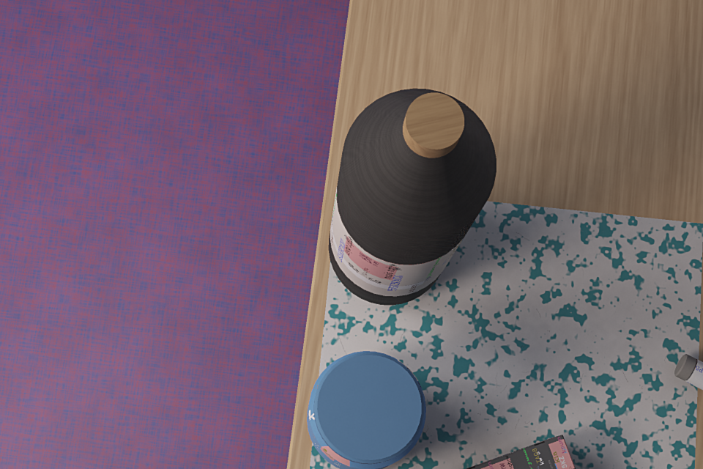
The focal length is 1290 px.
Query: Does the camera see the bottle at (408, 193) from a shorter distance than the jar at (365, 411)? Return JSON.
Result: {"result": true}
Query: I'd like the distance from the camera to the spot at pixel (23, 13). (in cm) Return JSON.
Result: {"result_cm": 163.2}
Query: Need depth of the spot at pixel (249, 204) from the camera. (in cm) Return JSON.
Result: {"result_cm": 159.3}
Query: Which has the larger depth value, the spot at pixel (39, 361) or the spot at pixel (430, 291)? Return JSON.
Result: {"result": "spot at pixel (39, 361)"}
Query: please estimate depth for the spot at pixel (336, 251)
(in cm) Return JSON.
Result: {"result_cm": 88.6}
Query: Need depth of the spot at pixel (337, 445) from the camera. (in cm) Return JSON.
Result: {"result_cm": 82.0}
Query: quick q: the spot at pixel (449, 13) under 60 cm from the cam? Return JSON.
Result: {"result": false}
